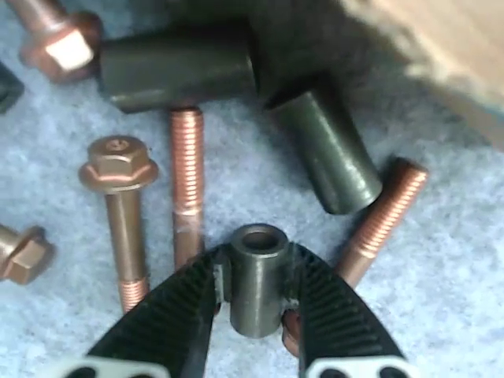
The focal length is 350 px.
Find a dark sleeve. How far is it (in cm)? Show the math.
Location: (256, 295)
Endpoints: (256, 224), (256, 338)
Apparent span = 338 - 224 = 114 px
Real span ≈ 3.7 cm
Depth = focal length · real span / apparent span = 350 · 3.7 / 114 = 11.4 cm
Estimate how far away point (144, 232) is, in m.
0.118
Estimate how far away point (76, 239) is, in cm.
12.1
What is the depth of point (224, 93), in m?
0.082
